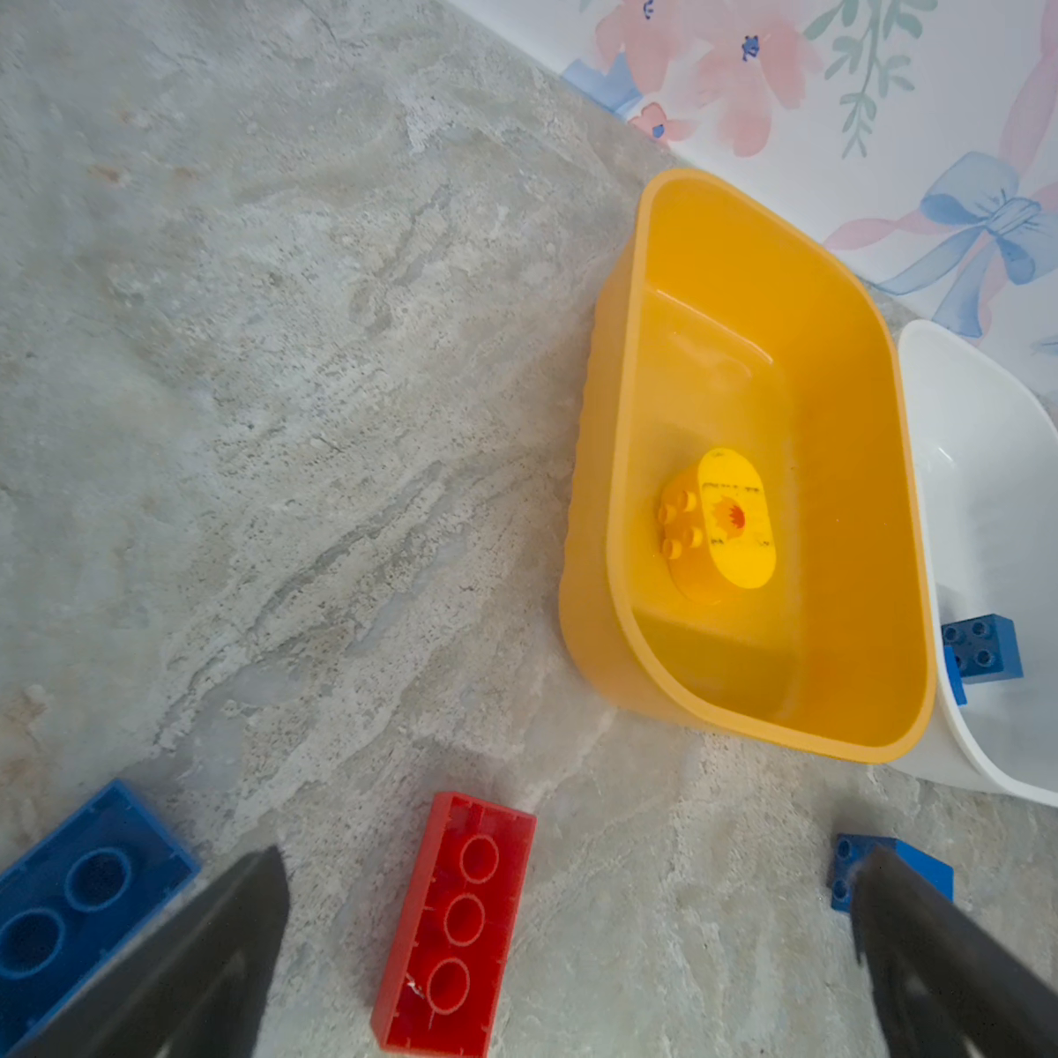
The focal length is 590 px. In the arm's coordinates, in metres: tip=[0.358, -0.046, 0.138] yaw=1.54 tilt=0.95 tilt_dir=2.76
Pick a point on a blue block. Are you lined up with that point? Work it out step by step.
Blue block: pixel (3, 964)
Going straight down, the gripper lands at: (397, 847)
Gap right in the image ~ -0.091 m
Gap up in the image ~ -0.020 m
Image right, in the arm's axes = (cos(yaw), sin(yaw)) = (cos(1.54), sin(1.54)) = (0.031, 1.000)
Image up, in the arm's axes = (-sin(yaw), cos(yaw)) = (-1.000, 0.031)
Move = gap right * image right + gap up * image up = -0.091 * (0.031, 1.000) + (-0.020) * (-1.000, 0.031) = (0.017, -0.092) m
Target = tip + move = (0.358, -0.046) + (0.017, -0.092) = (0.375, -0.138) m
Length of the move = sqrt(0.017**2 + (-0.092)**2) = 0.094 m
Lined up (within 0.02 m)? 0.094 >= 0.02, so no
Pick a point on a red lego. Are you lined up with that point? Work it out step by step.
Red lego: pixel (437, 997)
Going straight down, the gripper lands at: (397, 847)
Gap right in the image ~ 0.012 m
Gap up in the image ~ -0.038 m
Image right, in the arm's axes = (cos(yaw), sin(yaw)) = (cos(1.54), sin(1.54)) = (0.031, 1.000)
Image up, in the arm's axes = (-sin(yaw), cos(yaw)) = (-1.000, 0.031)
Move = gap right * image right + gap up * image up = 0.012 * (0.031, 1.000) + (-0.038) * (-1.000, 0.031) = (0.038, 0.011) m
Target = tip + move = (0.358, -0.046) + (0.038, 0.011) = (0.396, -0.035) m
Length of the move = sqrt(0.038**2 + 0.011**2) = 0.040 m
Lined up (within 0.02 m)? 0.040 >= 0.02, so no
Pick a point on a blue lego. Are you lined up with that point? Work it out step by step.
Blue lego: pixel (979, 637)
Going straight down, the gripper lands at: (397, 847)
Gap right in the image ~ 0.319 m
Gap up in the image ~ 0.096 m
Image right, in the arm's axes = (cos(yaw), sin(yaw)) = (cos(1.54), sin(1.54)) = (0.031, 1.000)
Image up, in the arm's axes = (-sin(yaw), cos(yaw)) = (-1.000, 0.031)
Move = gap right * image right + gap up * image up = 0.319 * (0.031, 1.000) + 0.096 * (-1.000, 0.031) = (-0.086, 0.322) m
Target = tip + move = (0.358, -0.046) + (-0.086, 0.322) = (0.272, 0.276) m
Length of the move = sqrt((-0.086)**2 + 0.322**2) = 0.333 m
Lined up (within 0.02 m)? 0.333 >= 0.02, so no
